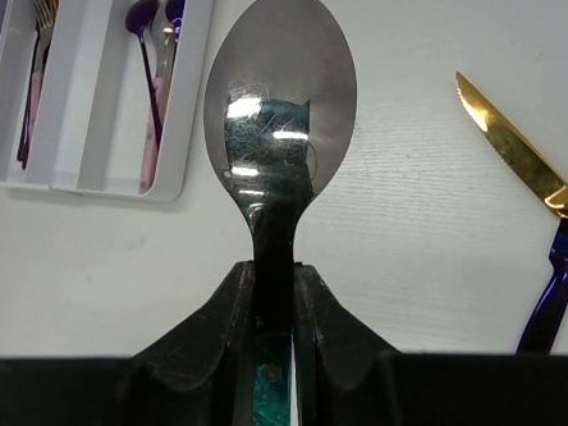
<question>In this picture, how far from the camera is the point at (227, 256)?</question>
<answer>16.8 inches.</answer>
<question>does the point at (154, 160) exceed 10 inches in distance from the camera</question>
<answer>Yep.</answer>
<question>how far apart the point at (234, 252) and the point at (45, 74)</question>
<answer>11.7 inches.</answer>
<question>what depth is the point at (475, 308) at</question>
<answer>13.2 inches.</answer>
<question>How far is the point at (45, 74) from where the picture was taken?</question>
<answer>20.7 inches.</answer>
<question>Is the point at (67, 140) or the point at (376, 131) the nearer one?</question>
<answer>The point at (376, 131).</answer>
